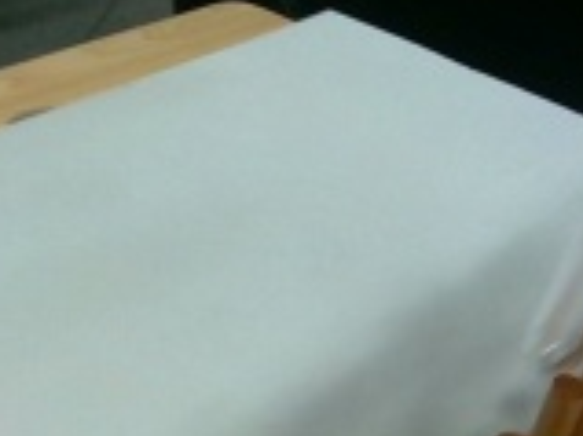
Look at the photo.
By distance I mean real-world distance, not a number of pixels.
Distance between the spot at column 89, row 294 and the spot at column 89, row 86 please Answer: 23.4 cm
The spot at column 265, row 126 further away than the spot at column 386, row 298? Answer: Yes
How far away does the spot at column 141, row 408 sit from the point where this was shot? Answer: 28.7 cm
Estimate depth: the spot at column 166, row 320. Answer: 32.7 cm
Farther one, the spot at column 89, row 294 or the spot at column 89, row 86? Answer: The spot at column 89, row 86
the depth at the spot at column 295, row 412? Answer: 29.5 cm
